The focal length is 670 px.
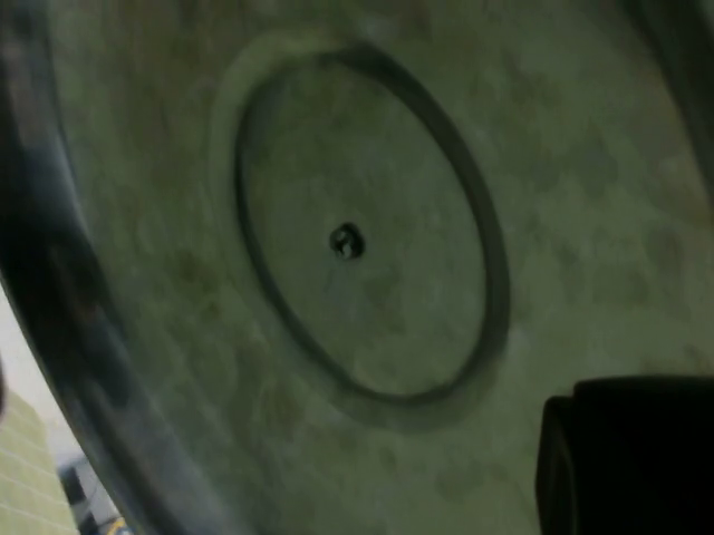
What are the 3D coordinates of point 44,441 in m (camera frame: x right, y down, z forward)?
(-0.452, 0.243, 0.996)

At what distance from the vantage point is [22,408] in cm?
97.8

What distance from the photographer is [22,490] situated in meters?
0.815

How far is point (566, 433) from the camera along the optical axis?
0.096m

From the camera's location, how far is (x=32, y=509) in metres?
0.817

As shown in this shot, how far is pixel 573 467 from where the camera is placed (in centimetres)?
8.6

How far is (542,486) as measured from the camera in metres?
0.111

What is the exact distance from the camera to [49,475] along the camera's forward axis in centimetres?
94.1

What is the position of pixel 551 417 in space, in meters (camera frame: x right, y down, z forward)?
(0.031, 0.022, 0.106)

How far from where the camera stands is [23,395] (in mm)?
988

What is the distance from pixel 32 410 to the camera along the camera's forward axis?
3.337 ft
